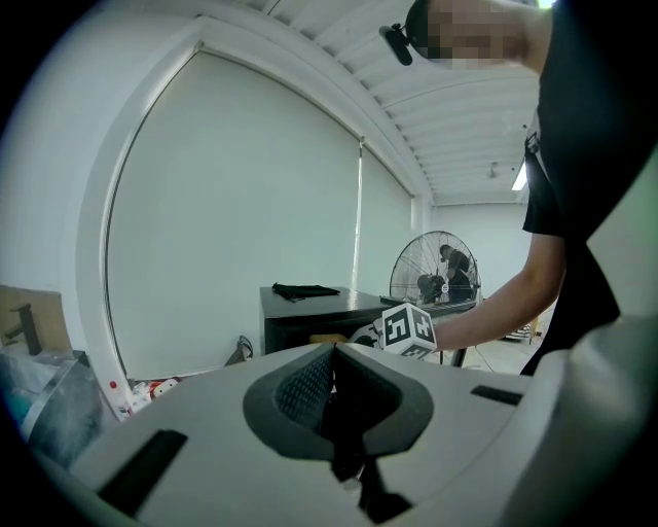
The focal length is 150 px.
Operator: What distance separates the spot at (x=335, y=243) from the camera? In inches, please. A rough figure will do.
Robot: 57in.
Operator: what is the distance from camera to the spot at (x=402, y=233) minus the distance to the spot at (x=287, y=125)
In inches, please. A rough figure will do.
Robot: 62in.
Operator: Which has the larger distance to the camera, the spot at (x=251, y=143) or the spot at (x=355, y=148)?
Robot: The spot at (x=355, y=148).
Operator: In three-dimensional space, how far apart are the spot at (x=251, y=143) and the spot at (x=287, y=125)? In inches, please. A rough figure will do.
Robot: 16in.
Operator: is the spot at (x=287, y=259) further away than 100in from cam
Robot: No.
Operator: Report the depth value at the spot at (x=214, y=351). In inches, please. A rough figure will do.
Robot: 29in.
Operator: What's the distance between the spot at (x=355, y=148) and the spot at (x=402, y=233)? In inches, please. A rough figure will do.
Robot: 63in.
